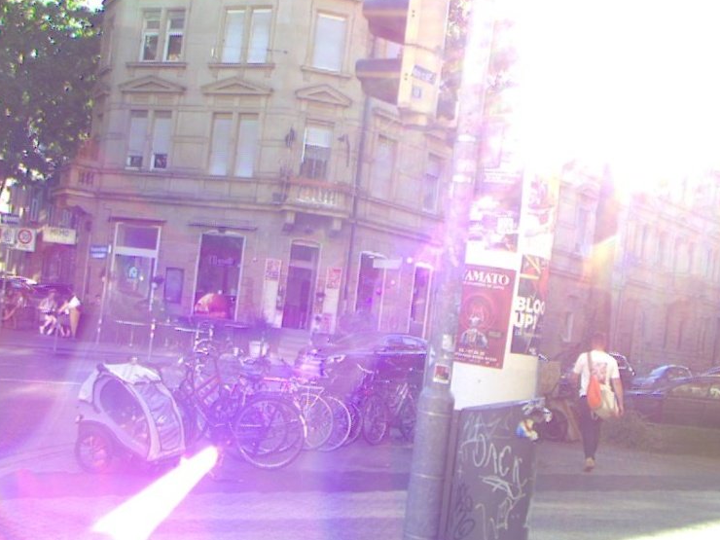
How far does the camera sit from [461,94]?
4286 millimetres

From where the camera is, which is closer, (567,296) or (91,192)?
(91,192)

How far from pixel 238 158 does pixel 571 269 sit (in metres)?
17.9

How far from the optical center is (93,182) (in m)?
34.3

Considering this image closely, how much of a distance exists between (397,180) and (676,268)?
2462 cm

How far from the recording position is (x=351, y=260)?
32.0 meters

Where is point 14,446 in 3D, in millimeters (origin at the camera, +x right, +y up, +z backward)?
(-3488, -1708, -9495)

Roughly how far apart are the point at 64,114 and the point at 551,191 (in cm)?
3061

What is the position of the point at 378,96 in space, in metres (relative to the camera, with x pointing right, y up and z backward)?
(0.08, 0.76, -4.46)

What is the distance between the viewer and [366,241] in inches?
1282

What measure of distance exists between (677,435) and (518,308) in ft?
20.8

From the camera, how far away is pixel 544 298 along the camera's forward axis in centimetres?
1237

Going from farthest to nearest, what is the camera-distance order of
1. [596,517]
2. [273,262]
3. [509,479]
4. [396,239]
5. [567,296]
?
[567,296], [396,239], [273,262], [596,517], [509,479]

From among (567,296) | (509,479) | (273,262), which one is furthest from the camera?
(567,296)

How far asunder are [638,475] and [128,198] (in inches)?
963

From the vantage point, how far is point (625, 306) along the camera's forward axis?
155ft

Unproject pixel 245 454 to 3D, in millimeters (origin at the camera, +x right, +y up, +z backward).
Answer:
(-1141, -1769, -9431)

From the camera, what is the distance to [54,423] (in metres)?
11.6

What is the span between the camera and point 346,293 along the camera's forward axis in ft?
105

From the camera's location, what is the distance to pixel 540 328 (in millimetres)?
12272

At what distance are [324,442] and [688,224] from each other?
45126 mm

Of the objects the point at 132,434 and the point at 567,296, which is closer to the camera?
the point at 132,434

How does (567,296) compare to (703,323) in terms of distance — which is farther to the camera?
(703,323)
